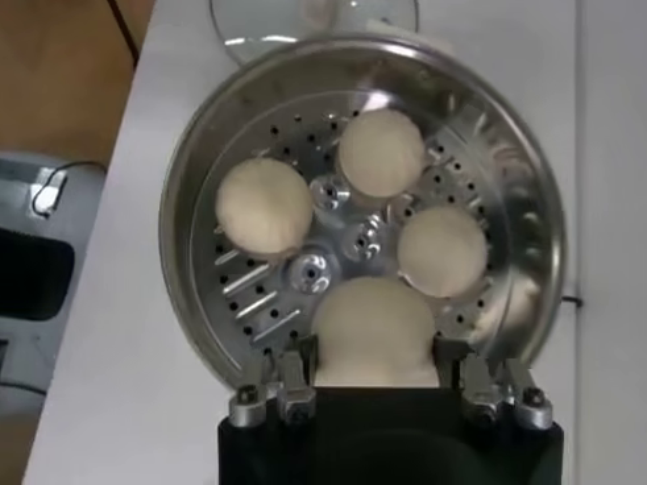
Query: Work out how far the surface at (x=335, y=202) is from the camera's viewpoint. Reply in plain English.
Result: From the viewpoint of this photo, the surface at (x=335, y=202) is 37.5 cm away.
Query: From the camera, how far is the surface at (x=182, y=360)? Reply in plain English.
Result: In this image, the depth of the surface at (x=182, y=360) is roughly 47.6 cm.
Query: how about the surface at (x=175, y=53), is it farther than 20 cm from the camera
Answer yes or no.
Result: yes
Query: I want to know how far the surface at (x=260, y=220) is from the surface at (x=335, y=202). Reply in plain English.
Result: The vector from the surface at (x=260, y=220) to the surface at (x=335, y=202) has a length of 7.8 cm.
